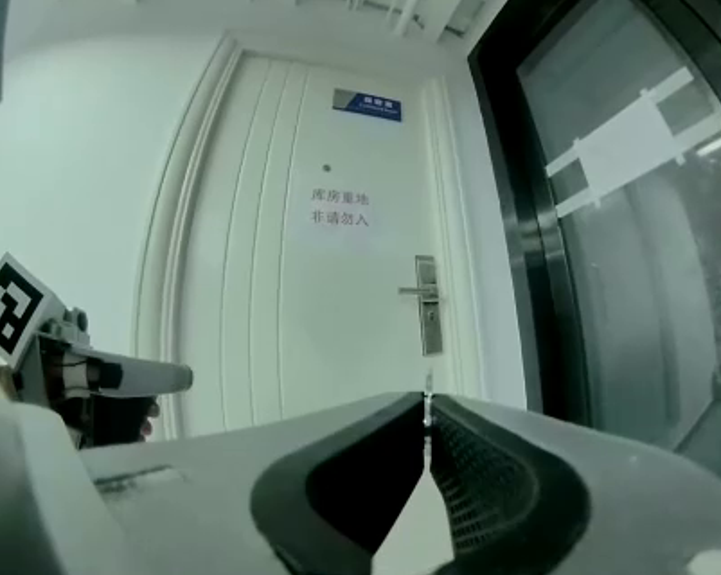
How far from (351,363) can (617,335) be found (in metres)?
0.832

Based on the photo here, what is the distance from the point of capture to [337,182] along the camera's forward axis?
2.863ft

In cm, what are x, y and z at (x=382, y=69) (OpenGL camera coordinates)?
(4.5, 94.1, -95.8)

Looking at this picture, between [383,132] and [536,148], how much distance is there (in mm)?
644

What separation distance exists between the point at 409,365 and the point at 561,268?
65.2 centimetres

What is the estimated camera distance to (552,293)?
847 mm

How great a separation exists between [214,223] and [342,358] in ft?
1.777

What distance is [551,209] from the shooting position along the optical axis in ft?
2.714

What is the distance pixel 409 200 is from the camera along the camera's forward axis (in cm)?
91.5

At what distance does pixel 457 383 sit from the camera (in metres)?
0.824

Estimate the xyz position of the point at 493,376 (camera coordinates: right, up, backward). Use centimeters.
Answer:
(43.4, -31.5, -82.6)

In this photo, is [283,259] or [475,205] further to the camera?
[475,205]

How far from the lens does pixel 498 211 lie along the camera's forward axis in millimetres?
948

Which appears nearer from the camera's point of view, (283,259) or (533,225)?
(283,259)

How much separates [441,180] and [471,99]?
584mm

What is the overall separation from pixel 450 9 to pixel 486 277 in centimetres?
136.7

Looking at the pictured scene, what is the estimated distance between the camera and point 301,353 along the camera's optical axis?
30.72 inches

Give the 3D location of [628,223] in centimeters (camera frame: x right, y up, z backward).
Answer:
(78.3, 17.3, -53.4)

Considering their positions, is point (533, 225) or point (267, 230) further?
point (533, 225)

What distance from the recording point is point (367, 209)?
87.9 cm

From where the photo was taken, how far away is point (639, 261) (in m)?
0.513
